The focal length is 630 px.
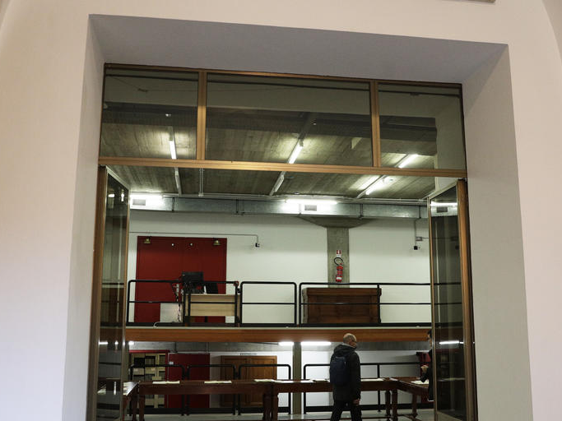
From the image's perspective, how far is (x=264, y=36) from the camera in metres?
4.43

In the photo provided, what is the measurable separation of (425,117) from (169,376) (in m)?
11.6

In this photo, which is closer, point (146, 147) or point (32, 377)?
point (32, 377)

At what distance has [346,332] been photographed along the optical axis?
12.9 meters

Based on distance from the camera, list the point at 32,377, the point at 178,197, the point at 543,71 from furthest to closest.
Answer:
the point at 178,197 > the point at 543,71 > the point at 32,377

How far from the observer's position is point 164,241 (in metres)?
16.2

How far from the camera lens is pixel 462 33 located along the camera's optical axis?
4.49m

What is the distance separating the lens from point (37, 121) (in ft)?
13.0

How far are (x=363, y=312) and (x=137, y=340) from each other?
5048mm

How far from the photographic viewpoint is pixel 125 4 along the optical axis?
4.16m

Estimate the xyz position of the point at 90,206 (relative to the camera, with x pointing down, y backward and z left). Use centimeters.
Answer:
(-3, -444, 133)

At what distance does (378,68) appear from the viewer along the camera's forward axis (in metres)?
4.96

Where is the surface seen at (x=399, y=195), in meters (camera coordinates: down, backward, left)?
(-0.38, -15.58, -2.92)

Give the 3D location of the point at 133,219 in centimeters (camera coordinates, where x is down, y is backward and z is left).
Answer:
(24, -1608, 373)

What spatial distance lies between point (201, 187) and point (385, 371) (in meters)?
6.57

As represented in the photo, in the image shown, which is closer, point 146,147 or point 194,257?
point 146,147

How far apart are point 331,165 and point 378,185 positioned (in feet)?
31.9

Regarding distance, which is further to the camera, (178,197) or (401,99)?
(178,197)

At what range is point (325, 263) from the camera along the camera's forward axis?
16.6 m

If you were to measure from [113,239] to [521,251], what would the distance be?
3.05 metres

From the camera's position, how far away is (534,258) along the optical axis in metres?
4.28

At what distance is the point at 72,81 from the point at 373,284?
12.5 m

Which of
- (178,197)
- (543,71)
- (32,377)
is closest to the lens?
(32,377)
